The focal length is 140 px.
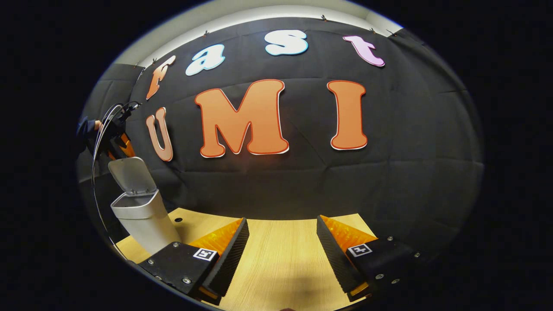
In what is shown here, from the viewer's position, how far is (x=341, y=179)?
0.530 metres

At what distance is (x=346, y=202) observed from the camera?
0.567 m

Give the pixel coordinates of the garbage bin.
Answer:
(144, 217)

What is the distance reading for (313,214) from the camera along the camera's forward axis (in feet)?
1.975

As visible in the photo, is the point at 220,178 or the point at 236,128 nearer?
the point at 236,128

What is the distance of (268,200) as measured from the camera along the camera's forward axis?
585mm

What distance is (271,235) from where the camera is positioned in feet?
1.703

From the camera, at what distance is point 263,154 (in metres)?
0.512

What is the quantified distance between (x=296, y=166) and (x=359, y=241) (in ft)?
1.463

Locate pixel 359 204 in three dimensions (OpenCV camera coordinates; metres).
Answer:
(0.406, 0.255, 0.567)

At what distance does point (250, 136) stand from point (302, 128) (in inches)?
7.57

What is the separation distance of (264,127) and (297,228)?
1.692ft

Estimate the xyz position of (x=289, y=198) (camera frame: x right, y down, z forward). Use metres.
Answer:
(0.052, 0.191, 0.575)

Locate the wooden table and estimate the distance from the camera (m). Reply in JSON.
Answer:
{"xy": [281, 263], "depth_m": 0.349}

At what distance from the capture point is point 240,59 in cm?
42.9

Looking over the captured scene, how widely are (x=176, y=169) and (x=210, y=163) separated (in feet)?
0.785

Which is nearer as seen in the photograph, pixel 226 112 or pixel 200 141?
pixel 226 112

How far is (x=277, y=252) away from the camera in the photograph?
0.408 m
